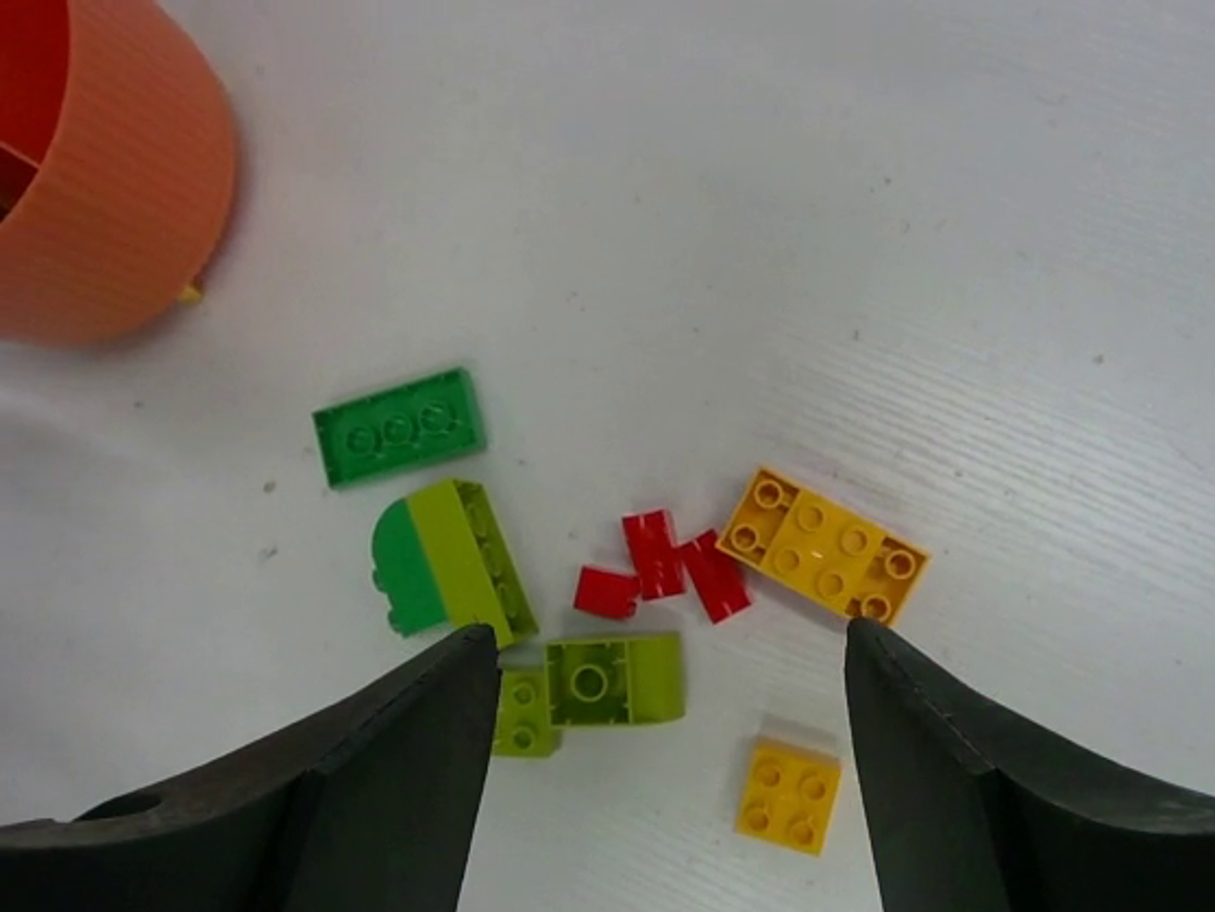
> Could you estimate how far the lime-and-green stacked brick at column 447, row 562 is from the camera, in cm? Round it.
approx. 31cm
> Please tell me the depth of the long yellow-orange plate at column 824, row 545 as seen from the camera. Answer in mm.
approx. 281mm
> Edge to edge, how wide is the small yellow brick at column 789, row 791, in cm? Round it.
approx. 3cm
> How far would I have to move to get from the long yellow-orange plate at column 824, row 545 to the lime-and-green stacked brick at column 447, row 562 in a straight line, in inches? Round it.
approx. 5in
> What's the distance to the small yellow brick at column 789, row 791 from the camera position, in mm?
approx. 299mm
